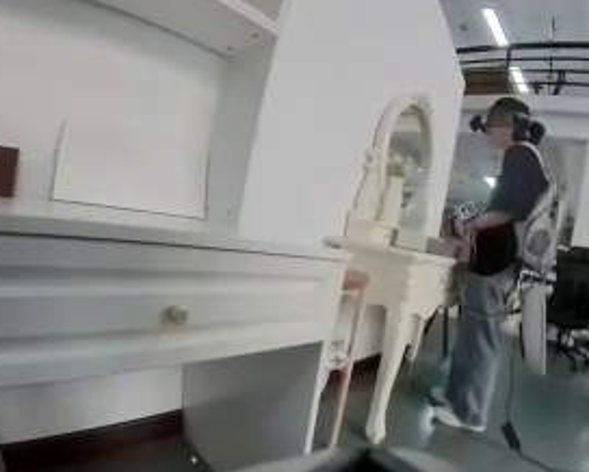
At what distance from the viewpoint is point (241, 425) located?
739mm

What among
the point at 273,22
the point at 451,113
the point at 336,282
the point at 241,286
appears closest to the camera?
the point at 241,286

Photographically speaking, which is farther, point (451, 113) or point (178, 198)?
point (451, 113)

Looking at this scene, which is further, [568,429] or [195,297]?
[568,429]

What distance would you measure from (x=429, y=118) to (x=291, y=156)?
3.327ft

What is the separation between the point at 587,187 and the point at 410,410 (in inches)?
124.17

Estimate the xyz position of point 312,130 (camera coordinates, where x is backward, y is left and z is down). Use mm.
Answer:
(-1219, -63, -397)

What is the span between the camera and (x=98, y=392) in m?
0.820

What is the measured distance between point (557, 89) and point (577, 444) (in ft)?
14.251

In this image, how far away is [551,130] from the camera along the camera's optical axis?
9.792 ft

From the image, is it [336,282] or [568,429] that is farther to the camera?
[568,429]

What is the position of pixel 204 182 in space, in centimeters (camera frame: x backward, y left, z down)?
(-97.9, 26.8, -16.0)

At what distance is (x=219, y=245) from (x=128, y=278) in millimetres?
110

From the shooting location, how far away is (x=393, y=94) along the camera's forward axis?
1537mm

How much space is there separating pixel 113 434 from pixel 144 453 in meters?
0.113

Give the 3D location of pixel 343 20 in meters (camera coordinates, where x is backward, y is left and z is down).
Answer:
(-1.222, -0.168, -0.883)

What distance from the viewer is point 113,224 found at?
31.4 cm

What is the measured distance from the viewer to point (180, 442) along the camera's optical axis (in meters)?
0.929

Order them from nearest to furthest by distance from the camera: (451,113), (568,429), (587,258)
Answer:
1. (568,429)
2. (451,113)
3. (587,258)

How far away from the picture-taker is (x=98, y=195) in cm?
78.2

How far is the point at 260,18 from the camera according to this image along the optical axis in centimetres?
76.8

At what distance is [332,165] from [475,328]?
0.924 m

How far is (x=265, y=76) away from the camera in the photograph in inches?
32.62
